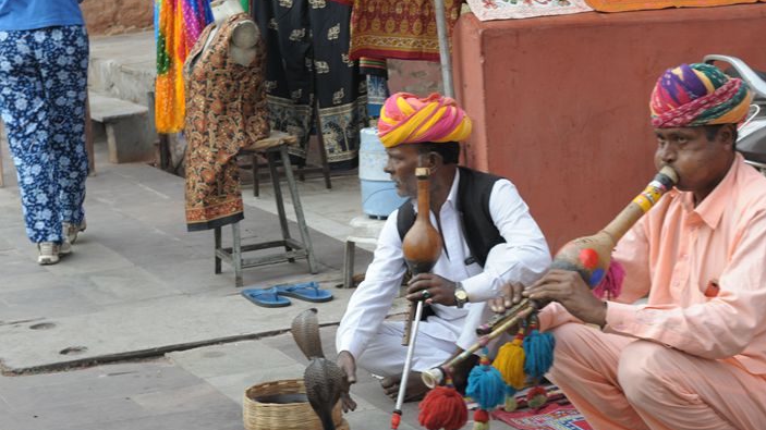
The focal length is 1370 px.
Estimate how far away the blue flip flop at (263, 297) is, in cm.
655.9
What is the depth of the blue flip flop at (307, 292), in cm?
661.7
